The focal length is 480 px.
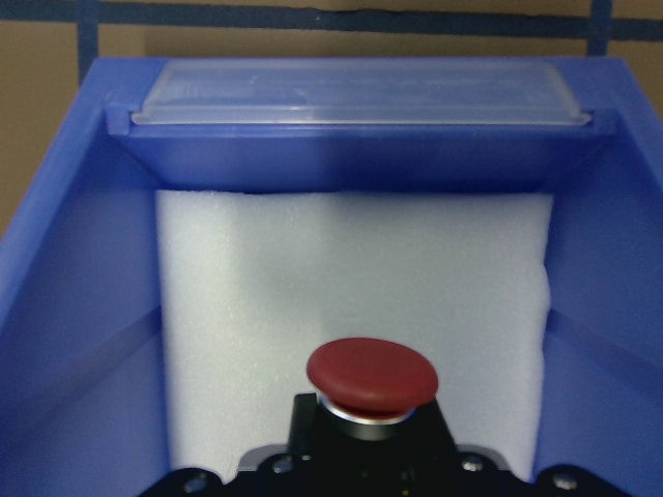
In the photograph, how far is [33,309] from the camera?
152mm

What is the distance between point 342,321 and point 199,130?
3.91 inches

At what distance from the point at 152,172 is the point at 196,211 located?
24 millimetres

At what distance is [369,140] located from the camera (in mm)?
175

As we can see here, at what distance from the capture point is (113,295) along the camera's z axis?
192mm

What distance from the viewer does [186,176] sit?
20.7 cm

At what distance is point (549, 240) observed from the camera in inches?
8.40

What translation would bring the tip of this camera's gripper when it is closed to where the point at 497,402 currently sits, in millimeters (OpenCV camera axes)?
(64, 14, 63)

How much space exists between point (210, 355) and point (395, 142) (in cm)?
12.5

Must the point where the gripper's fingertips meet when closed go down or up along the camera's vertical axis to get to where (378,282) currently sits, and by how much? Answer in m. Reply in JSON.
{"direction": "up", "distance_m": 0.043}

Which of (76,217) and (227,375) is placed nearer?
(76,217)

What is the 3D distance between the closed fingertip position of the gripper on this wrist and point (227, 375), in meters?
0.08

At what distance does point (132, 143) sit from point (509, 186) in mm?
156

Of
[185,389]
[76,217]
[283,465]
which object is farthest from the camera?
[185,389]

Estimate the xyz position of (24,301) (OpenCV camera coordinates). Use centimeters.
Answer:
(-9.7, 1.7, 14.8)

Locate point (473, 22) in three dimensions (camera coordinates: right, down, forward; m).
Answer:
(0.065, -0.107, 0.227)

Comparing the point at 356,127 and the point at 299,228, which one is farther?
the point at 299,228

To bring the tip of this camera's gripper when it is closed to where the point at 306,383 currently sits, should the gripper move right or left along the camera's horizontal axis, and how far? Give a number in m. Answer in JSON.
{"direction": "left", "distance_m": 0.025}

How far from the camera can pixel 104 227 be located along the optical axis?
0.18 metres

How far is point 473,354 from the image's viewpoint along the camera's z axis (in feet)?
0.71

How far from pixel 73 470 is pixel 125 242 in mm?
86

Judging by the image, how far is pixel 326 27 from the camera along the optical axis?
0.23 meters

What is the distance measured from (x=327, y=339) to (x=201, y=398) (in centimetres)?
6.5

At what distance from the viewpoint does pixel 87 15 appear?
0.749 feet

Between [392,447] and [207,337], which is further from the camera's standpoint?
[207,337]

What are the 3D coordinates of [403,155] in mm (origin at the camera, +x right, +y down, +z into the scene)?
(26, -35, 185)

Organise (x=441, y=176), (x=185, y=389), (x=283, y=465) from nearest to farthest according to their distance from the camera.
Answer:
(x=283, y=465), (x=441, y=176), (x=185, y=389)
